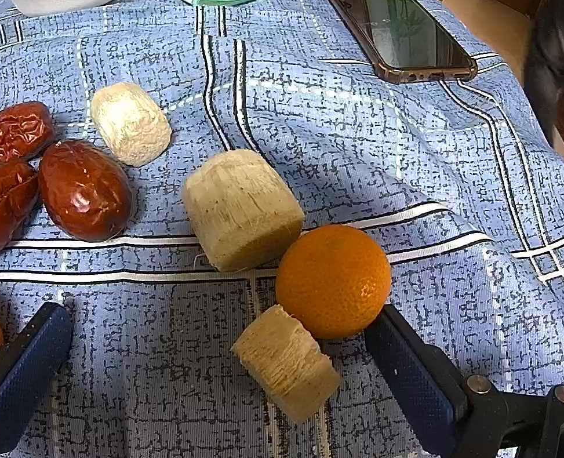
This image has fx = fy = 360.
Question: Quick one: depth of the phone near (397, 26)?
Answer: Roughly 225 mm from the viewpoint.

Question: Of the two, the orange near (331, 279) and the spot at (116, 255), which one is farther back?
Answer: The spot at (116, 255).

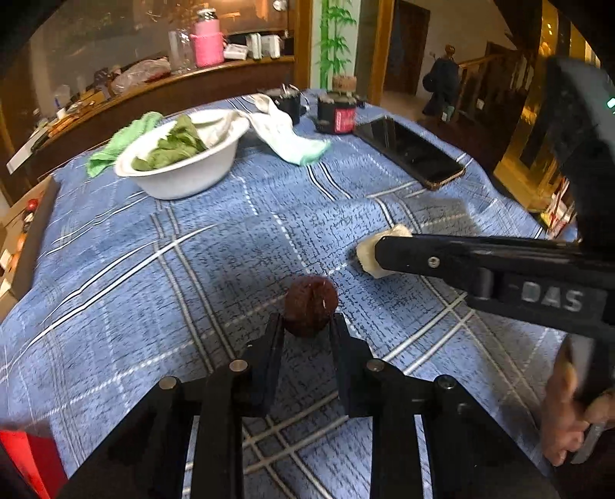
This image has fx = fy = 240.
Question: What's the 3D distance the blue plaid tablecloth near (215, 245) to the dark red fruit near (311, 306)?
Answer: Roughly 78 mm in a straight line.

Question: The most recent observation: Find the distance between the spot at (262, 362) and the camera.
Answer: About 80 mm from the camera.

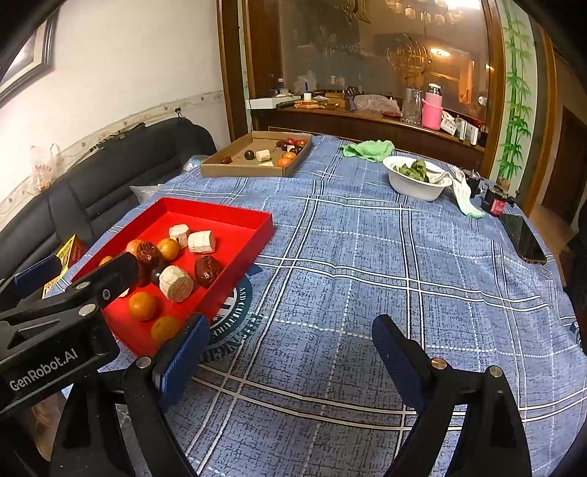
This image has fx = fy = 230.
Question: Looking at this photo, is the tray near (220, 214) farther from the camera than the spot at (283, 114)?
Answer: No

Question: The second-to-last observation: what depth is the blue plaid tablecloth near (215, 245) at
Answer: Depth: 151 mm.

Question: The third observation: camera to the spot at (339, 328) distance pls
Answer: 200 mm from the camera.

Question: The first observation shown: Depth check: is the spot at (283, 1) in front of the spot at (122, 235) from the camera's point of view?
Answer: No

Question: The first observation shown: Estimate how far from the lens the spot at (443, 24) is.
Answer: I'd say 232 mm.

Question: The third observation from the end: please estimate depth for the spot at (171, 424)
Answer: 92 mm, roughly.

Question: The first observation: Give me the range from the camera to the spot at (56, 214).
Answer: 103 mm from the camera.

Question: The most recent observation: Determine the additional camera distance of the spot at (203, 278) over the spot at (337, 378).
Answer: by 65 mm

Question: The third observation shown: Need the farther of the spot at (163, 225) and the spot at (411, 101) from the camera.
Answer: The spot at (411, 101).

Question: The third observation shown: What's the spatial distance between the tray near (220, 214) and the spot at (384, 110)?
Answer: It comes to 962 mm.

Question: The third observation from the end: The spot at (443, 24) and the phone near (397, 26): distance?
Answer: Estimated: 48 mm.

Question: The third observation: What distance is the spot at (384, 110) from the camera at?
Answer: Estimated at 834 mm.

